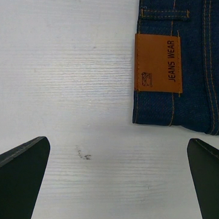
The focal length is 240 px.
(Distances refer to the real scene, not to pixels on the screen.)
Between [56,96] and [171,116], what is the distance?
135 millimetres

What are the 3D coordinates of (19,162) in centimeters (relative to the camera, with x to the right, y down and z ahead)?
(-4.2, 2.5, 11.3)

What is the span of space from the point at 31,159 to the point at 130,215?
0.651 ft

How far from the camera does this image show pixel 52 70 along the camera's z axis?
28.3cm

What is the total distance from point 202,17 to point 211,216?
0.24 m

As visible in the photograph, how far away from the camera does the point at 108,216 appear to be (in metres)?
0.28

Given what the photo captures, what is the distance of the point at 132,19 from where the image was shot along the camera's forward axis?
0.28m

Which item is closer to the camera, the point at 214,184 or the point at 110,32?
the point at 214,184

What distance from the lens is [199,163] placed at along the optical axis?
0.12 metres

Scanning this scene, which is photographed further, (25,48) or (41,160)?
(25,48)

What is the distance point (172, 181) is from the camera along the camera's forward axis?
28.1 centimetres

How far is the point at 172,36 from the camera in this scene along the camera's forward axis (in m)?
0.27

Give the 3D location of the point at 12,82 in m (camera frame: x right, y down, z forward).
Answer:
(-0.112, -0.031, 0.284)

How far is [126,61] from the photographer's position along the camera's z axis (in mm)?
281

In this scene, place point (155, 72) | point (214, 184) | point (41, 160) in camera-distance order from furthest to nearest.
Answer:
point (155, 72) → point (41, 160) → point (214, 184)

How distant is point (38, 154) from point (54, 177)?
158 mm

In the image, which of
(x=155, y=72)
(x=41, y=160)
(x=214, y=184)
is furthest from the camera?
(x=155, y=72)

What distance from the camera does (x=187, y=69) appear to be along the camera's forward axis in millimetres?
267

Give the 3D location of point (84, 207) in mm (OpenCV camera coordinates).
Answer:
(-30, 118, 283)

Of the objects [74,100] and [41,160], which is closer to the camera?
[41,160]

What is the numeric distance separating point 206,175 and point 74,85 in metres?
0.20

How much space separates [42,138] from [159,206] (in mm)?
199

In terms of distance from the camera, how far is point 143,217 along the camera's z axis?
28.2cm
